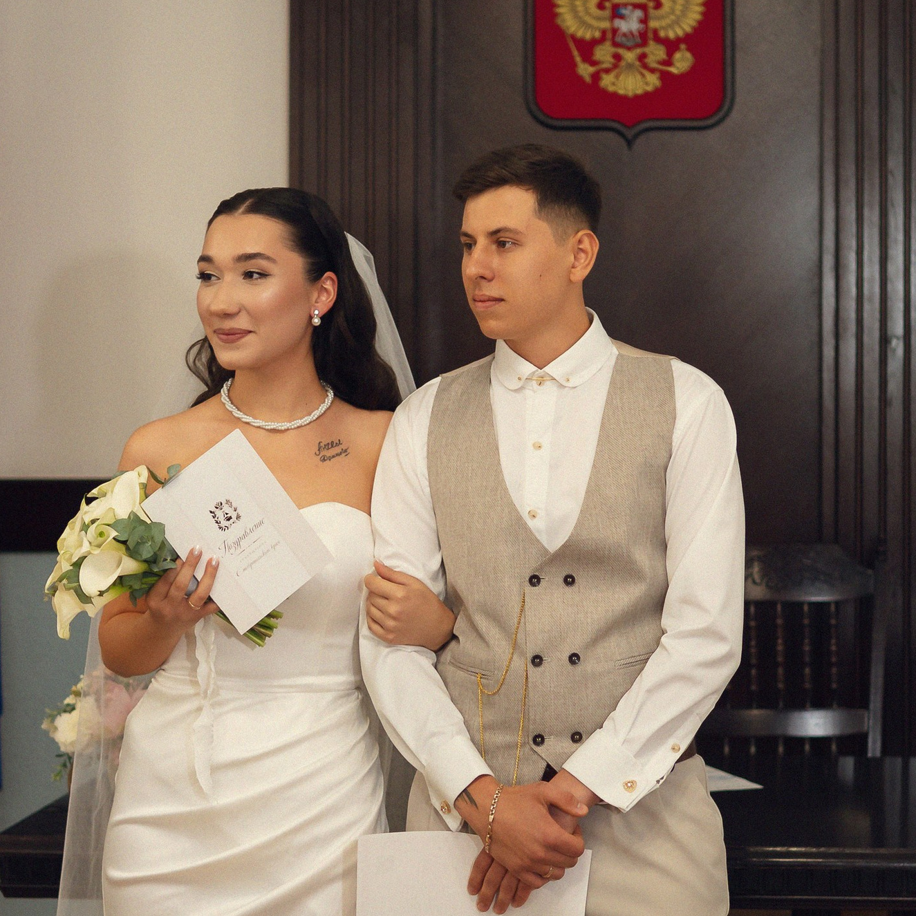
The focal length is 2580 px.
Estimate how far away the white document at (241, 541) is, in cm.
324.0
